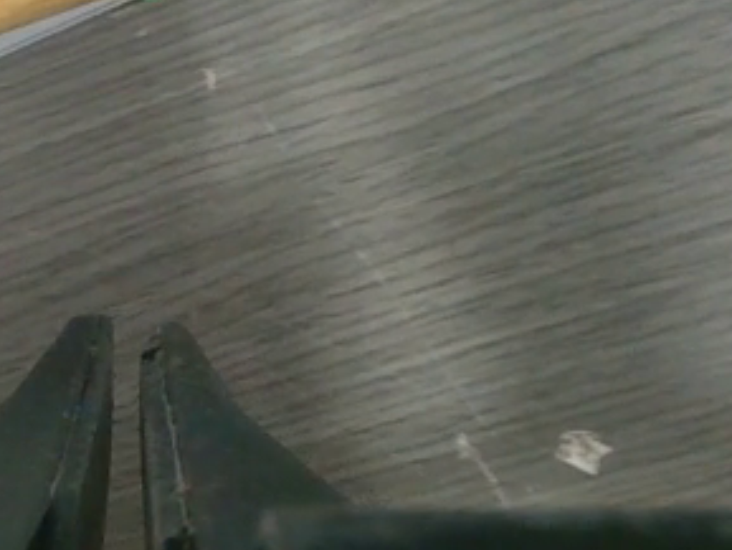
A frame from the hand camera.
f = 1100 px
the spot at (56, 376) observed depth (cm): 12
the spot at (573, 307) camera range (cm): 20
range to the spot at (700, 391) (cm): 20
the spot at (472, 424) camera distance (cm): 20
true distance the spot at (573, 307) to the spot at (13, 186) (cm): 11
measured depth of the spot at (335, 122) (cm): 21
depth of the spot at (249, 143) (cm): 21
